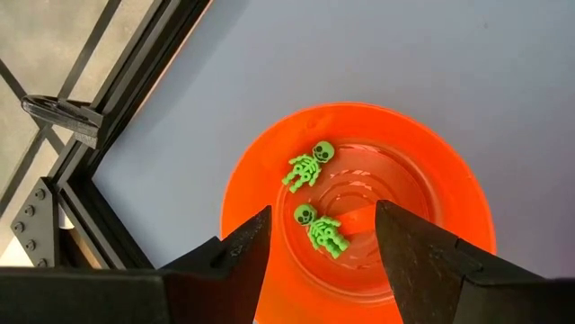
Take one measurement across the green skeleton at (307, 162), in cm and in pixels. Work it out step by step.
Physical size ≈ 3.3 cm
Edge pixels: (289, 189), (323, 141)
Apparent size = √((323 − 289)² + (189 − 141)²) = 59 px
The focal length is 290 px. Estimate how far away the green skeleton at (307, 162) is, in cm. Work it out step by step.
Depth = focal length × physical size ÷ apparent size = 290 × 3.3 ÷ 59 = 16.2 cm
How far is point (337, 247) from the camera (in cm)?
16.6
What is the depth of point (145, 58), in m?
0.200
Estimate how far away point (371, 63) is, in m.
0.163
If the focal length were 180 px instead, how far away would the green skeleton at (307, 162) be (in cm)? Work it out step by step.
Depth = focal length × physical size ÷ apparent size = 180 × 3.3 ÷ 59 = 10.1 cm
